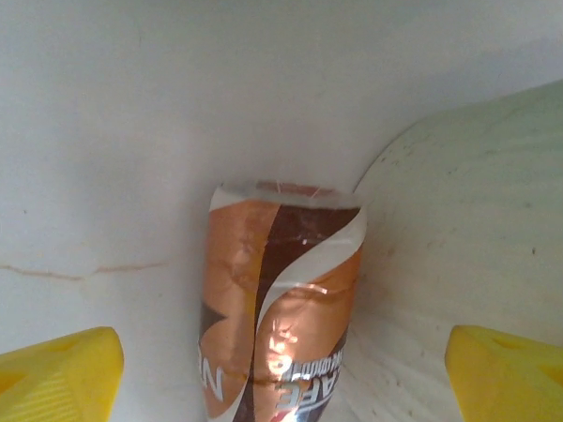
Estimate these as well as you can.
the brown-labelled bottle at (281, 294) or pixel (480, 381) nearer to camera Pixel (480, 381), I think.
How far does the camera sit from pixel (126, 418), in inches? Maybe 6.2 inches.
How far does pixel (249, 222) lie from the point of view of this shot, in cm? Pixel (249, 222) sits about 12.1 centimetres away.
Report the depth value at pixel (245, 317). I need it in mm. Pixel (245, 317) sits about 123 millimetres away.
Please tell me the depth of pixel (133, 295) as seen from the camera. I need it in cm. Its depth is about 15.4 centimetres.
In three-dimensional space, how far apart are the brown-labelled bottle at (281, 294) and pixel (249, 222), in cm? Looks like 2.6 centimetres.
